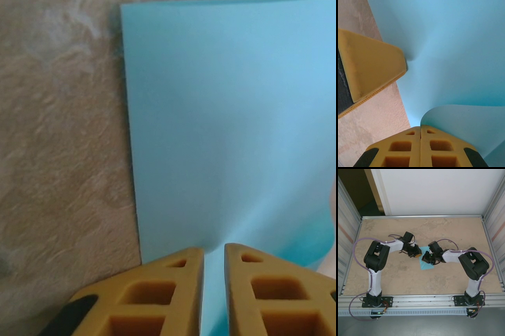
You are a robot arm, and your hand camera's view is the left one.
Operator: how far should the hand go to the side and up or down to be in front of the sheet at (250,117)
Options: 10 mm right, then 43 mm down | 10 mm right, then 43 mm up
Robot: 10 mm right, then 43 mm up
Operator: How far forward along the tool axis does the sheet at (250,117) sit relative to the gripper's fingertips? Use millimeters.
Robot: 6 mm
